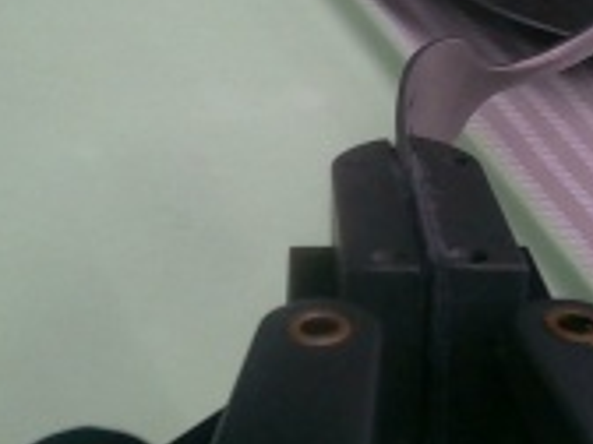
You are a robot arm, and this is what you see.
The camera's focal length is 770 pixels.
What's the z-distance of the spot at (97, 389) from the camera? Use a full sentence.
The distance from the camera to the spot at (97, 389) is 19.8 cm.

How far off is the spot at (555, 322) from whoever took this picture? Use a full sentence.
From the lens, the spot at (555, 322) is about 7.5 cm away.

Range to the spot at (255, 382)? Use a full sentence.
The camera sees the spot at (255, 382) at a depth of 6.6 cm.

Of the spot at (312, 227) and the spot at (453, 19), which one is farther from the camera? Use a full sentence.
Depth comparison of the spot at (453, 19) and the spot at (312, 227): the farther is the spot at (453, 19).

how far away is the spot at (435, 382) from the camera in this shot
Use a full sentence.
Along the camera's viewing axis, the spot at (435, 382) is 8.2 cm out.

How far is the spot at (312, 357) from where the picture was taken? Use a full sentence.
The spot at (312, 357) lies at roughly 7.0 cm from the camera.

